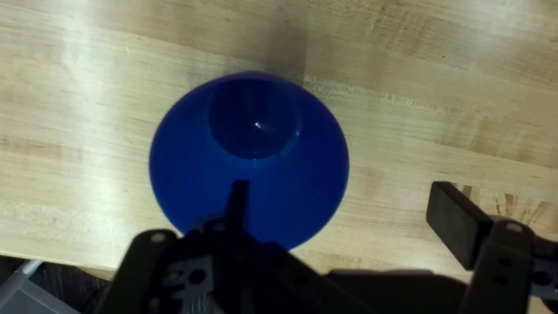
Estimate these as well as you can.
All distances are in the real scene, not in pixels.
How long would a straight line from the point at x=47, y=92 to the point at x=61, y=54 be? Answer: roughly 2.8cm
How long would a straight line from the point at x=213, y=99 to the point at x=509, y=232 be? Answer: roughly 17.5cm
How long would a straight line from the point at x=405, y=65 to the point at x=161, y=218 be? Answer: roughly 21.0cm
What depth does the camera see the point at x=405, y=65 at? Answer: roughly 22.3cm
